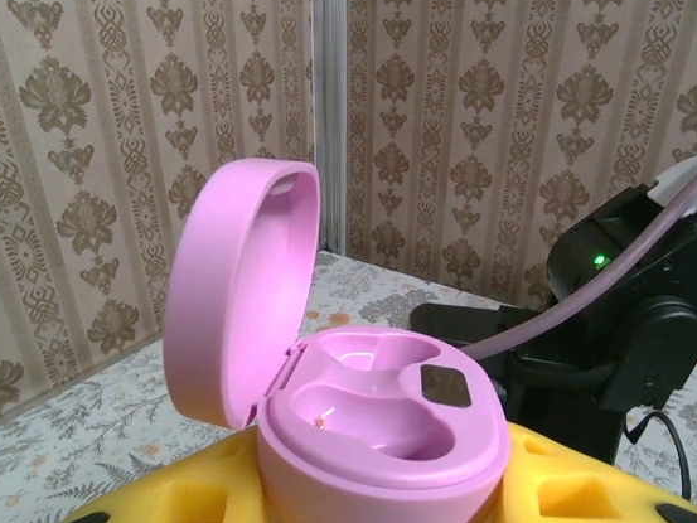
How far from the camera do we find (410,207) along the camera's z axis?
2.729 feet

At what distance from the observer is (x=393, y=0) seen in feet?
2.382

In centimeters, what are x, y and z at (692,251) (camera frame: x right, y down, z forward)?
(13.9, -0.4, 19.1)

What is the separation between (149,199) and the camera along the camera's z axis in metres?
0.622

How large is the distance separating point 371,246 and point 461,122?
285 mm

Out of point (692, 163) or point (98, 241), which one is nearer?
point (692, 163)

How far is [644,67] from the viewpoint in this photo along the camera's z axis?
22.59 inches

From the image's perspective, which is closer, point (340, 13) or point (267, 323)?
point (267, 323)

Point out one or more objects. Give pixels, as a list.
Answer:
- charging case (380, 450)

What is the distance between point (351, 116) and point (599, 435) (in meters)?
0.696

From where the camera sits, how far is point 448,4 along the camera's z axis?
2.243 feet

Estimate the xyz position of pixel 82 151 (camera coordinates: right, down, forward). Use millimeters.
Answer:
(-285, -117, 540)

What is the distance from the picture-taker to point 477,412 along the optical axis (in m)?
0.079

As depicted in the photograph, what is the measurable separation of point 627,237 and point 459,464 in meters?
0.194

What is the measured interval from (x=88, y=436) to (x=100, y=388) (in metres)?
0.074

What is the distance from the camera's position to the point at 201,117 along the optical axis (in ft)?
2.149

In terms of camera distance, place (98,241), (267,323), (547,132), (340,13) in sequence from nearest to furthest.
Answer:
(267,323), (98,241), (547,132), (340,13)

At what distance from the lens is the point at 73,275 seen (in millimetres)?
565
